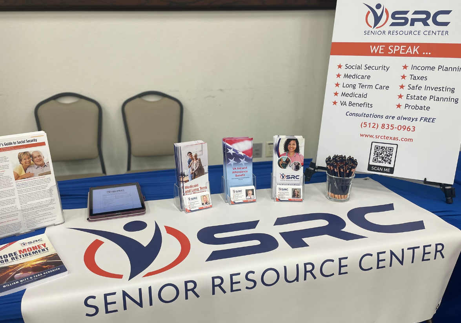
The depth of the business card with headshot located at (197, 201) is 4 feet.
The estimated depth of the glass cup of pens located at (339, 177) from the camera is 4 feet.
Judging by eye, the brochure with elderly couple photo located at (192, 175) is 4 feet from the camera.
Pixel (363, 50) sits deeper in the scene than pixel (15, 172), by 1 foot.
From the lens, the acrylic brochure holder located at (197, 196) is about 4 feet away.
